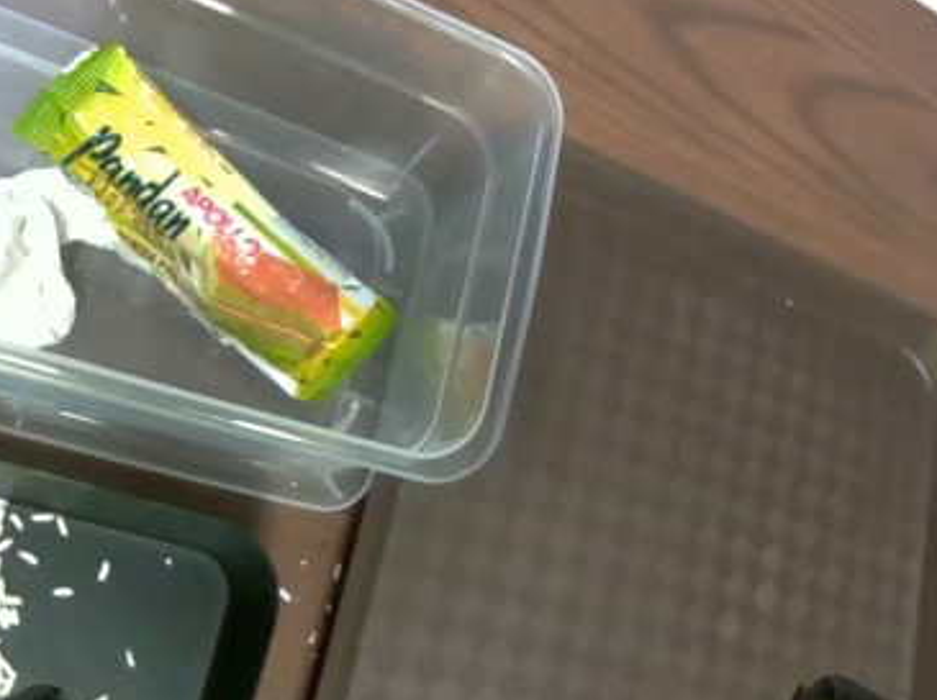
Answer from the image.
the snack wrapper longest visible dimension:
13.3 cm.
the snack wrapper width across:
4.3 cm.
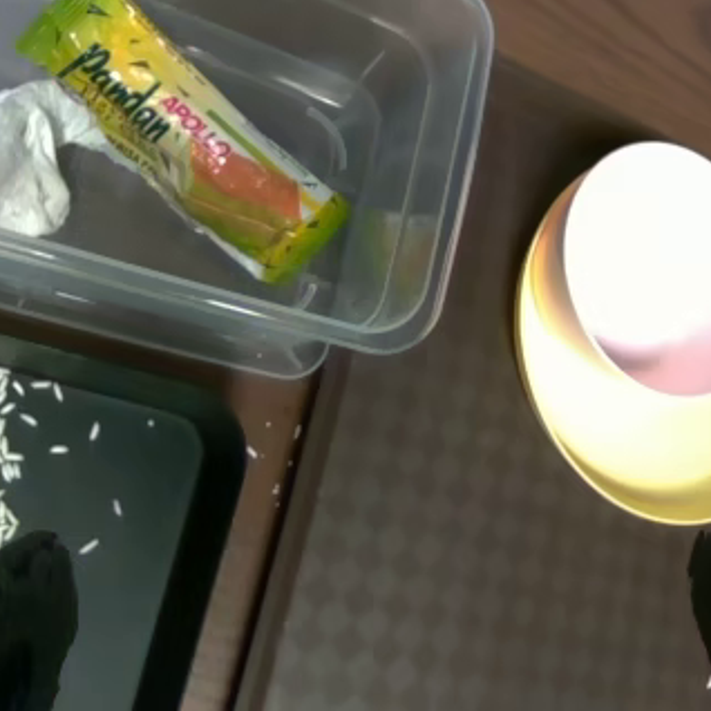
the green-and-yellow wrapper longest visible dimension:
13.4 cm.
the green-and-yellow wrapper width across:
4.3 cm.
